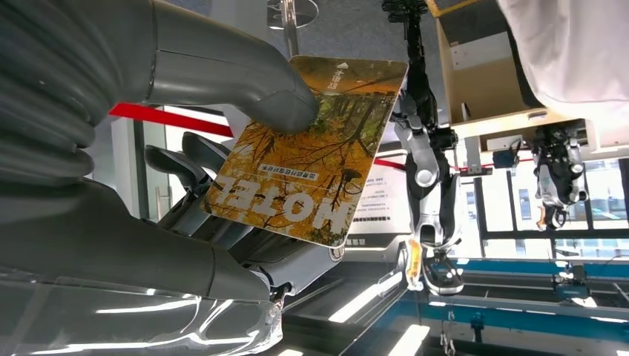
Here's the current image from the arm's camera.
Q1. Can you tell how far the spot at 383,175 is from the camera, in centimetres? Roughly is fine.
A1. 773

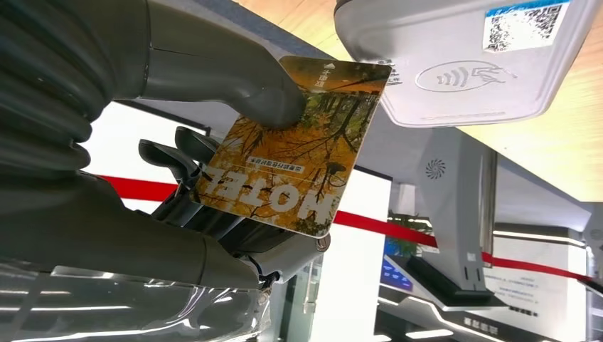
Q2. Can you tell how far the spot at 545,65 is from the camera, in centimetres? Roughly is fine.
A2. 13

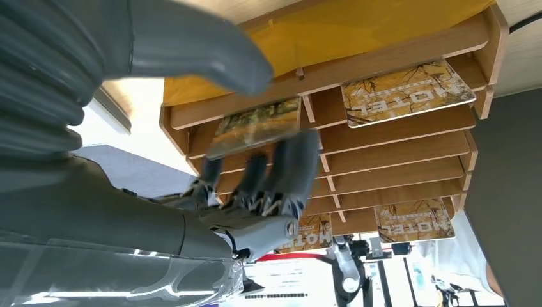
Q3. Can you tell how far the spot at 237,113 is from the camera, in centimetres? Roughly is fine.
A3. 18

